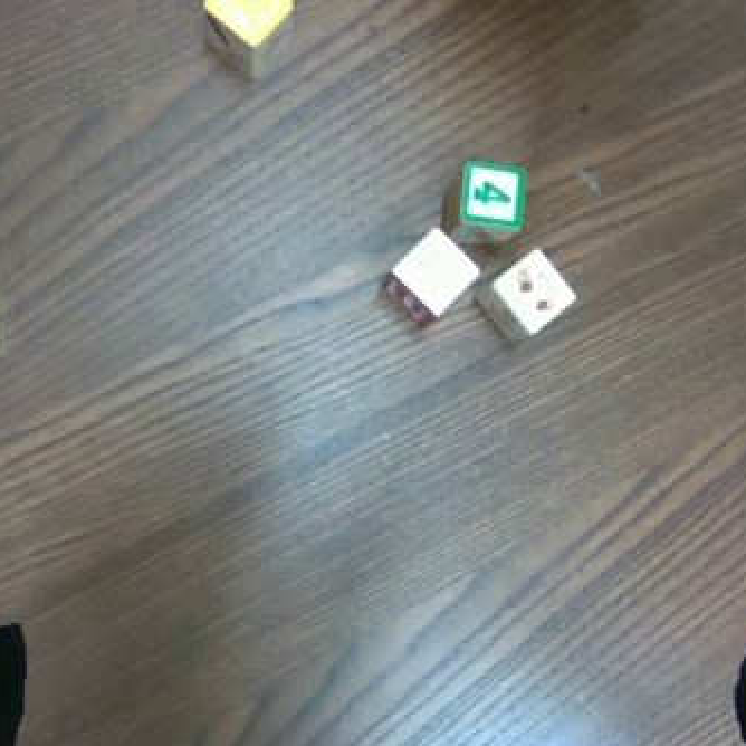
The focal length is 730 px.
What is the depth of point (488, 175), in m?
0.336
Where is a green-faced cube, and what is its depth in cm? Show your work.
Pixel: (492, 186)
Opposite edges: (485, 164), (485, 242)
Size in pixels = 242 − 164 = 78 px
Real size ≈ 3.6 cm
Distance = focal length × real size ÷ size in pixels = 730 × 3.6 ÷ 78 = 33.7 cm
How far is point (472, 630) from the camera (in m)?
0.355
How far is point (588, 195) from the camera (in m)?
0.375
